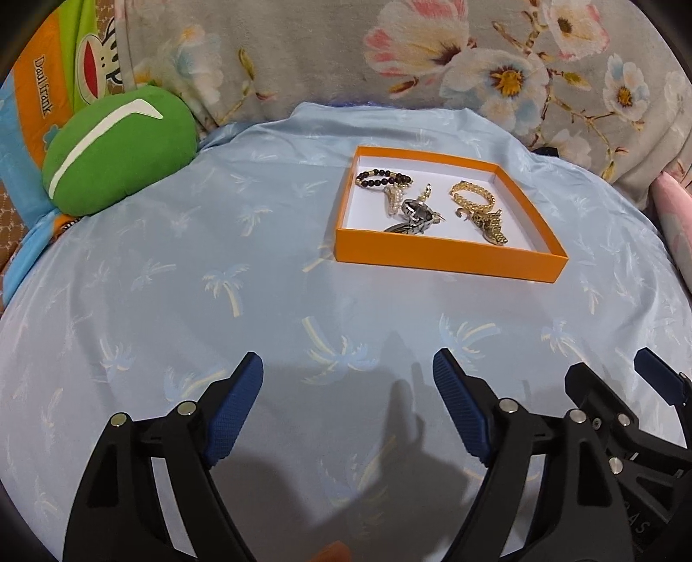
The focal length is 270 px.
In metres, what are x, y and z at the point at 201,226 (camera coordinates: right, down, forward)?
(-0.151, -0.056, 0.244)

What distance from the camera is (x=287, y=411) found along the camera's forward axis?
0.125m

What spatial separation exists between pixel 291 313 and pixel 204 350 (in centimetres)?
6.4

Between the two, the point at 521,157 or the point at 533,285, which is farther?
the point at 521,157

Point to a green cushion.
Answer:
[117,151]

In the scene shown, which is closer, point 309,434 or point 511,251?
point 309,434

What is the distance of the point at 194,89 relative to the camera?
0.368m

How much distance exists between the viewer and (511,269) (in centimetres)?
19.0

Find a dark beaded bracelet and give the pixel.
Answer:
[383, 177]

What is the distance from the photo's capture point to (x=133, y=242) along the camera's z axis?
23.2 cm

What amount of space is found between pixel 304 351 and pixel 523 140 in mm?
578

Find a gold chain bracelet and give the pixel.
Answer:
(472, 197)

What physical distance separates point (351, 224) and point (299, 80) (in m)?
0.351

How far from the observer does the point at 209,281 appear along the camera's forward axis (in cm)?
19.2

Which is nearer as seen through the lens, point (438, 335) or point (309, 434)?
point (309, 434)

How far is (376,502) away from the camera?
0.091 meters

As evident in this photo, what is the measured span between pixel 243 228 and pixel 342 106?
343 mm

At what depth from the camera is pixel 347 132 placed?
1.254 feet

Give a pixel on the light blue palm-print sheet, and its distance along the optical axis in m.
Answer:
(216, 281), 0.191 m

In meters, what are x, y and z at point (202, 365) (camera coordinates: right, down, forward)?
(-0.088, 0.052, 0.139)

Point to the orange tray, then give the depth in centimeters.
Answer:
[450, 257], 19.2 centimeters

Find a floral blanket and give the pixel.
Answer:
(433, 56)

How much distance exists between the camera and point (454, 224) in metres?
0.252
